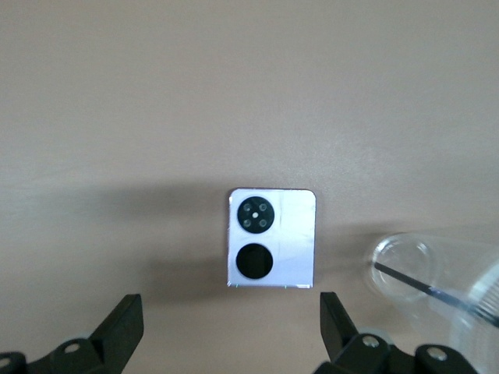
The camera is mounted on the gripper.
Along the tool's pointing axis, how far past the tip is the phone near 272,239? Roughly 107mm ahead of the tips.
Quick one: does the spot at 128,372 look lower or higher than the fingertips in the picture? The spot at 128,372 is lower in the picture.
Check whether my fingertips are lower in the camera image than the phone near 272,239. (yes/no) Yes.
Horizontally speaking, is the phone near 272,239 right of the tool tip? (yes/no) yes
